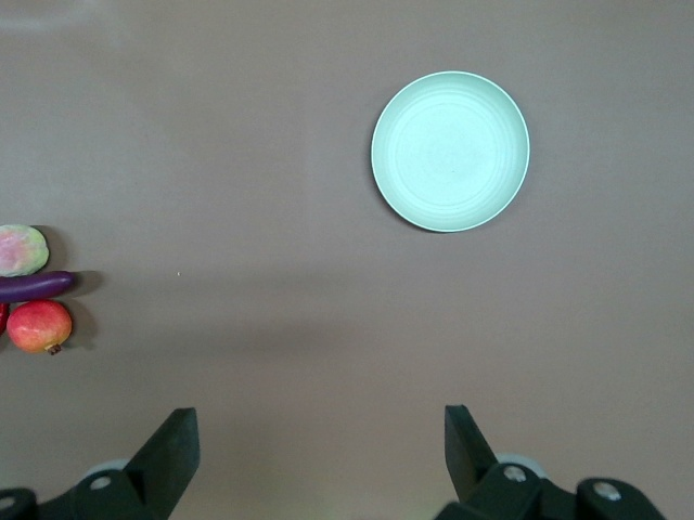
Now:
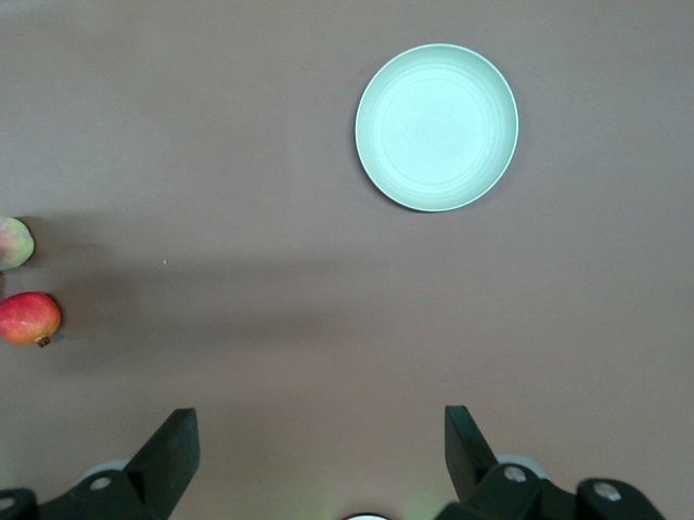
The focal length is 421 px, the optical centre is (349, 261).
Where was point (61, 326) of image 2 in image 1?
[71, 334]
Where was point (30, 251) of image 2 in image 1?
[45, 261]
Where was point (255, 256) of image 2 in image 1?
[268, 270]
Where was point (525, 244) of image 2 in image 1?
[534, 266]
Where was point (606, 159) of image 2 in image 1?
[614, 186]
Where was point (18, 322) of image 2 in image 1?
[30, 329]
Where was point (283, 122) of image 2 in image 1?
[300, 141]
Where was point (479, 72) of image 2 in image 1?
[492, 98]
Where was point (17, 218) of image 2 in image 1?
[35, 227]
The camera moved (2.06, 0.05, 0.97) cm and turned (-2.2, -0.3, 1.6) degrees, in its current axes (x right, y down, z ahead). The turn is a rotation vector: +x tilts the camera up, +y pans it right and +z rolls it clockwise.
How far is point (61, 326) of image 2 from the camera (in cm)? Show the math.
In image 1: (71, 334)
Lens distortion: small
Without the rotation = (71, 334) rotated by (2.2, 0.3, -1.6) degrees = (78, 325)
Shift in x = 78 - 61 = 17 px
Pixels from centre = 78 - 349 = -271 px
Depth = (focal length · move right - pixels from centre · move ahead) / shift = (421 · 2.06 - (-271) · 0.97) / 17 = (867.26 - (-262.87)) / 17 = 1130.13 / 17 = 66.5 cm
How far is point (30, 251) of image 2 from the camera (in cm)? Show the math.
In image 1: (45, 261)
Lens distortion: small
Without the rotation = (45, 261) rotated by (2.2, 0.3, -1.6) degrees = (48, 253)
Shift in x = 48 - 30 = 18 px
Pixels from centre = 48 - 349 = -301 px
Depth = (focal length · move right - pixels from centre · move ahead) / shift = (421 · 2.06 - (-301) · 0.97) / 18 = (867.26 - (-291.97)) / 18 = 1159.23 / 18 = 64.4 cm
